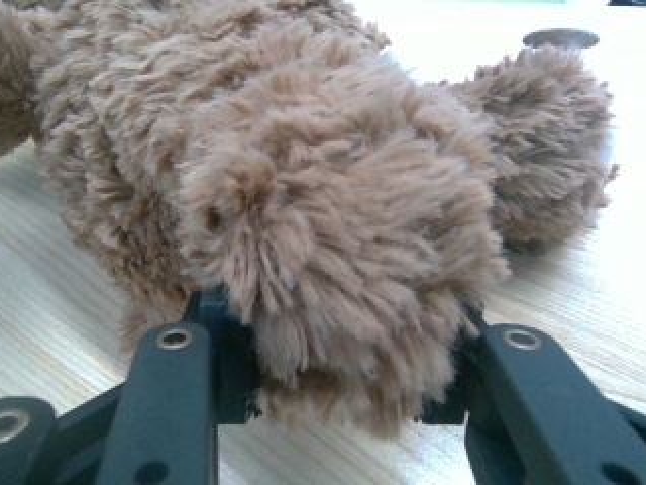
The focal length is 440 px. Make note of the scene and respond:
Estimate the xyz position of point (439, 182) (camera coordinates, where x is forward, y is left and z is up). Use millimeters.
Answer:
(75, -19, 10)

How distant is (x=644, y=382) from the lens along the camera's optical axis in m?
0.142

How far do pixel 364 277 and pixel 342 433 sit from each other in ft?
0.261

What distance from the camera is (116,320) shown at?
178 mm

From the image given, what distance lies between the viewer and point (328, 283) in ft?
0.230

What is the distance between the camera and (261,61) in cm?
8.6

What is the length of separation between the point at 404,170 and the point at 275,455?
3.93 inches

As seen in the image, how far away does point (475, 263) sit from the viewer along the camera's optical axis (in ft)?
0.247

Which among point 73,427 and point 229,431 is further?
point 229,431

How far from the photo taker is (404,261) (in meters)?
0.071

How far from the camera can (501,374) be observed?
0.223 feet

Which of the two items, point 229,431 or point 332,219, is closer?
point 332,219

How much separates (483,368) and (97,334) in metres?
0.156

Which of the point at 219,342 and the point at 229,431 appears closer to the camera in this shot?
the point at 219,342

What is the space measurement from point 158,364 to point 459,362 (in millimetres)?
50

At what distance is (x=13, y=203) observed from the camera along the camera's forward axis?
260 millimetres

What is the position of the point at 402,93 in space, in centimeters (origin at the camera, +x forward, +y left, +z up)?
(8.2, -1.5, 2.7)
